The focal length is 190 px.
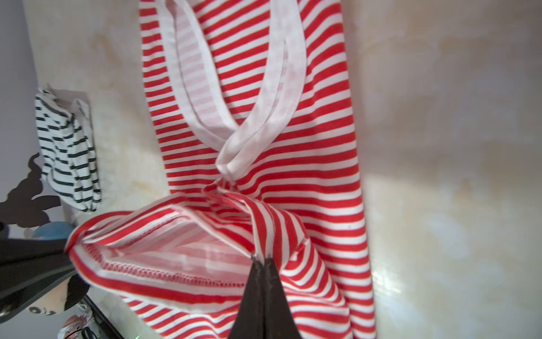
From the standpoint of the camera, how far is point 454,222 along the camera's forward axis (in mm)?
103

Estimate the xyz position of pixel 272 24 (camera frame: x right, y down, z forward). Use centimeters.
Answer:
(0.6, -9.0, 13.3)

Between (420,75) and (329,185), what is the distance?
7.5 centimetres

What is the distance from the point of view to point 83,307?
18.32 inches

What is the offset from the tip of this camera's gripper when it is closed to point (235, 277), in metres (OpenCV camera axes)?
(-0.018, 0.019, 0.028)

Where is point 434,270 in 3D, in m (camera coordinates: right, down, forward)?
(0.100, 0.060, 0.111)

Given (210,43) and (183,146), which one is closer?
(210,43)

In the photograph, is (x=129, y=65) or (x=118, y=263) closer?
(x=118, y=263)

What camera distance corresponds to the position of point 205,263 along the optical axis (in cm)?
12.8

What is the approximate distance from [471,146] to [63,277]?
28.3 centimetres

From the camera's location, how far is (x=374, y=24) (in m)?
0.106

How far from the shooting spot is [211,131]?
0.177 metres

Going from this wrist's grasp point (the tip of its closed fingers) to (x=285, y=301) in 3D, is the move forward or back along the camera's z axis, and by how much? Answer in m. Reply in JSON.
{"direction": "back", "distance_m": 0.027}

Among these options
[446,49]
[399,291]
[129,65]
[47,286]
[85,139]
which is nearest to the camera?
[446,49]

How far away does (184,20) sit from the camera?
17.1cm

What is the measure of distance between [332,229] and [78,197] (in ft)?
1.289

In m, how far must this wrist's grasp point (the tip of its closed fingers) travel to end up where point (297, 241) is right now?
0.027

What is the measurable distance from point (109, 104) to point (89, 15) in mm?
111

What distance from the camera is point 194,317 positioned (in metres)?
0.145

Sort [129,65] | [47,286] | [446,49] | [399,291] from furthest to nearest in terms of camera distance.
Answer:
[129,65], [47,286], [399,291], [446,49]

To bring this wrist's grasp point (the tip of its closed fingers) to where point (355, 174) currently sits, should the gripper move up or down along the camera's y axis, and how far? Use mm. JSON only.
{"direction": "up", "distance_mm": 43}

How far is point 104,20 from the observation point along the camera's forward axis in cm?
24.0

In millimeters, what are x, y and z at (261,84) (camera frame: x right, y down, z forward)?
(-2, -55, 145)

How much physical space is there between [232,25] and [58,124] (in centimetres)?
33.1

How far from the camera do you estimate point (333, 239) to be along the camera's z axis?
0.430 feet

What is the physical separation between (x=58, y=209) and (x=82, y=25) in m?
0.481

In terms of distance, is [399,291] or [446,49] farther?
[399,291]
